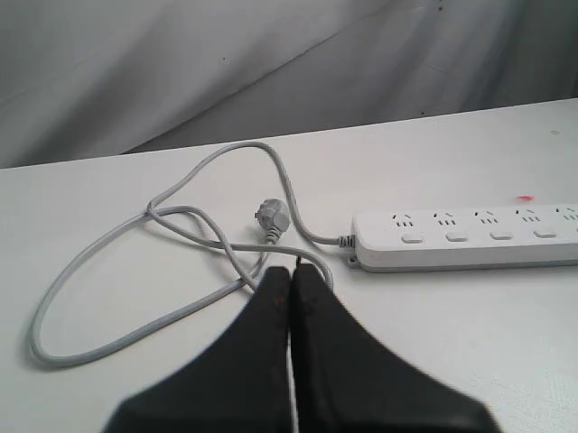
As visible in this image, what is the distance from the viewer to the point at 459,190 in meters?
0.55

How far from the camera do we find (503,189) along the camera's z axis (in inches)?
21.74

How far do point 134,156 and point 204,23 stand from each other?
1.058ft

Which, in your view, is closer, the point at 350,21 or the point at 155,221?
the point at 155,221

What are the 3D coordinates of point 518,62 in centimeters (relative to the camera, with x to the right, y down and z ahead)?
(55.5, -32.1, 107.6)

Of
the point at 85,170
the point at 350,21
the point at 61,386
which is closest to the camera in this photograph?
the point at 61,386

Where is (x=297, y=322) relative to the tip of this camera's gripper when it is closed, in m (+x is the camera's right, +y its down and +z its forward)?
(0.001, -0.005, -0.023)

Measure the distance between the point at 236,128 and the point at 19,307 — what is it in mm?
619

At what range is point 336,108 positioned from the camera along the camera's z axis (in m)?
1.02

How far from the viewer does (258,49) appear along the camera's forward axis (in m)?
0.89

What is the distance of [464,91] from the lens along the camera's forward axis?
1.12 m

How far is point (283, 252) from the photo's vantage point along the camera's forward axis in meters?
0.45

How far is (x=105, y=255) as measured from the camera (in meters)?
0.46

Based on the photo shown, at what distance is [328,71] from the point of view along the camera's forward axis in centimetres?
97.2

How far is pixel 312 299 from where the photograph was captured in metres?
0.09

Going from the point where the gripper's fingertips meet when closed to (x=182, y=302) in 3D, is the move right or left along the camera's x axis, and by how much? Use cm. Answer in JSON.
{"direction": "left", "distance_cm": 9.4}

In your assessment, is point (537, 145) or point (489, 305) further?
point (537, 145)

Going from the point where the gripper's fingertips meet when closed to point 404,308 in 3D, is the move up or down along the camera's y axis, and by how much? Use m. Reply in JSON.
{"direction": "down", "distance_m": 0.064}

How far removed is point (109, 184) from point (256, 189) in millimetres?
192

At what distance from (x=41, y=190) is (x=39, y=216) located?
0.06 m

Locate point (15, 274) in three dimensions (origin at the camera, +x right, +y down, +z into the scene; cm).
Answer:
(-26.2, 7.6, 43.4)

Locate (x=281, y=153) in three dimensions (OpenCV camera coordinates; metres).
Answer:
(-0.009, -0.063, 0.652)

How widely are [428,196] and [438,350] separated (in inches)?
9.34

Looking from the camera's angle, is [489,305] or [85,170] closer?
[489,305]

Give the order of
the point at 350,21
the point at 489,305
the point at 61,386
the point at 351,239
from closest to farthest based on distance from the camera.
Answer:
the point at 61,386 < the point at 489,305 < the point at 351,239 < the point at 350,21

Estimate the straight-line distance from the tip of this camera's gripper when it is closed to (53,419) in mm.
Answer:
273

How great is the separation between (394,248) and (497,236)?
10.1 centimetres
